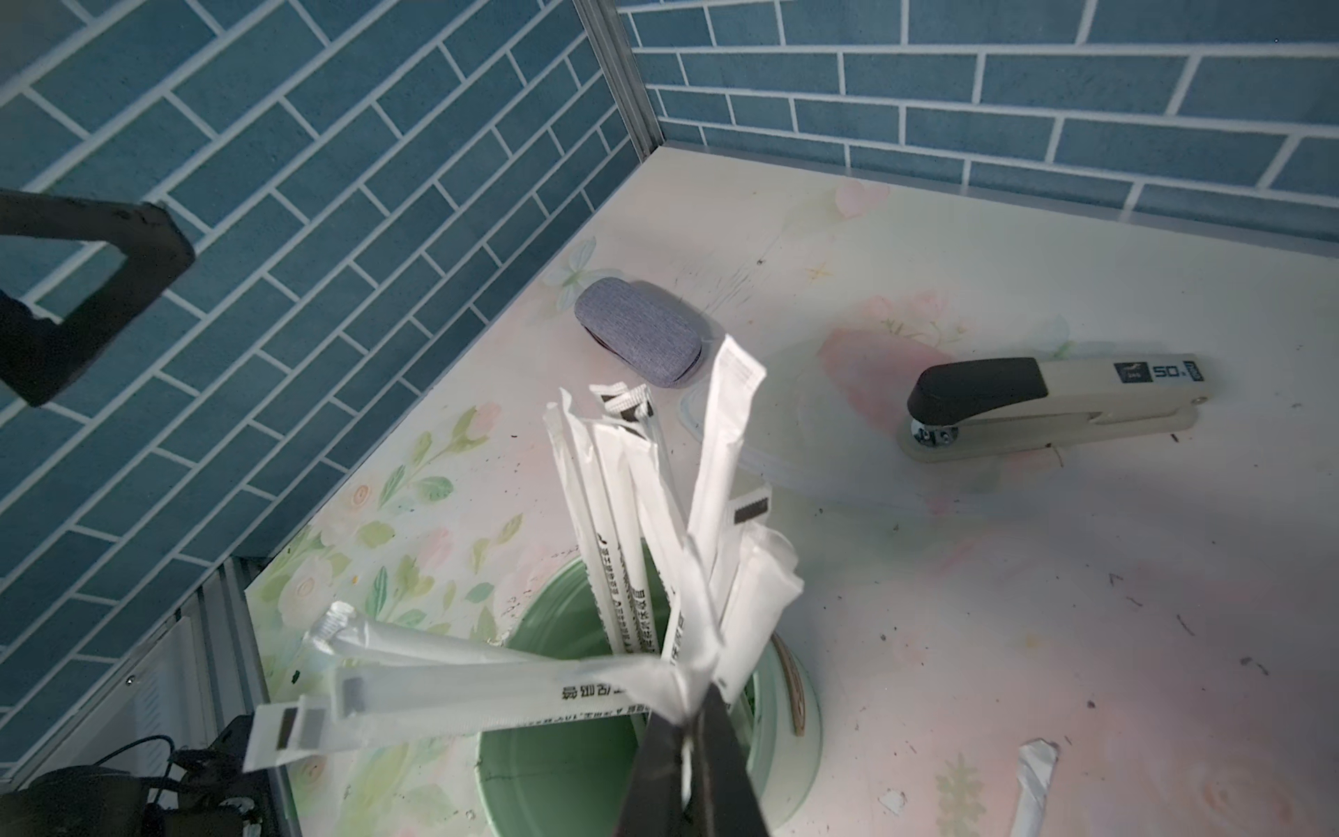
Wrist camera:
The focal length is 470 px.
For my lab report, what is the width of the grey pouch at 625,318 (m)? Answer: ~0.059 m.
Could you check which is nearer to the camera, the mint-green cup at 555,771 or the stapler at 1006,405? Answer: The mint-green cup.
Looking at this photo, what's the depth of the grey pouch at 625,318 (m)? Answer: ~0.437 m.
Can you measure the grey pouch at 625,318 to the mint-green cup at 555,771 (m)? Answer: ~0.336 m.
